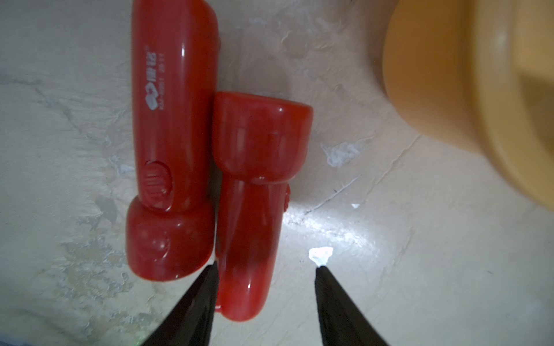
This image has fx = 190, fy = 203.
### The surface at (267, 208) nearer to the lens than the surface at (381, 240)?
Yes.

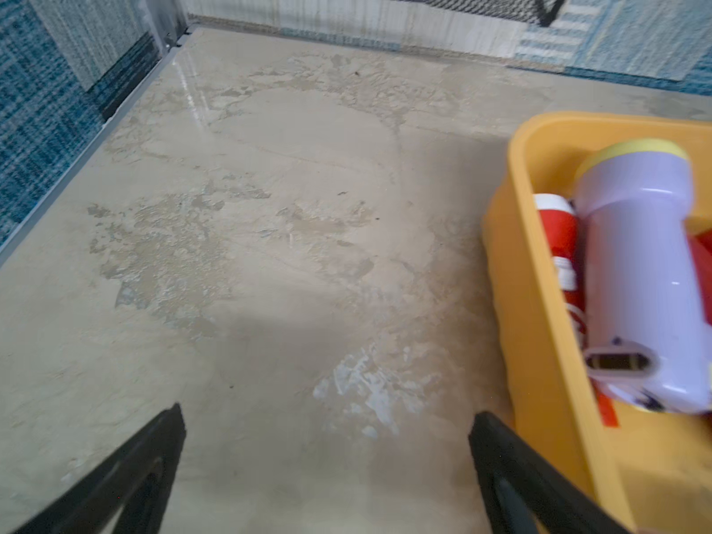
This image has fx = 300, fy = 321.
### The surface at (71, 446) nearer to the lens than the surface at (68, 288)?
Yes.

